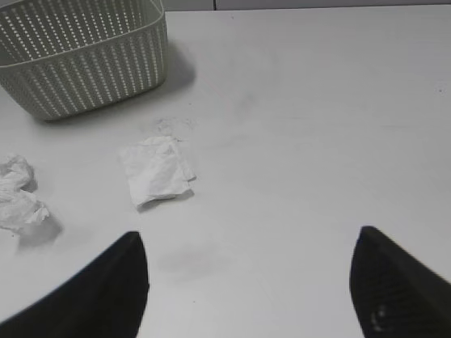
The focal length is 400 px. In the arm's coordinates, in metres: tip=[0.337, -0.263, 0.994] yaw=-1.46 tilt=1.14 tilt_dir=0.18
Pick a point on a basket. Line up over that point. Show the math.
Basket: at (72, 57)
Spot straight below the gripper: below the picture
Gap right in the picture ≈ -0.201 m
Gap up in the picture ≈ 0.320 m
Picture right, in the arm's axes = (cos(yaw), sin(yaw)) = (cos(-1.46), sin(-1.46)) = (0.111, -0.994)
Picture up, in the arm's axes = (-sin(yaw), cos(yaw)) = (0.994, 0.111)
Move = gap right * picture right + gap up * picture up = -0.201 * (0.111, -0.994) + 0.320 * (0.994, 0.111) = (0.296, 0.235) m
New position = tip + move = (0.337, -0.263) + (0.296, 0.235) = (0.633, -0.028) m
Length of the move = sqrt(0.296^2 + 0.235^2) = 0.378 m
Lined up before moving (within 0.02 m)? 0.378 >= 0.02, so no
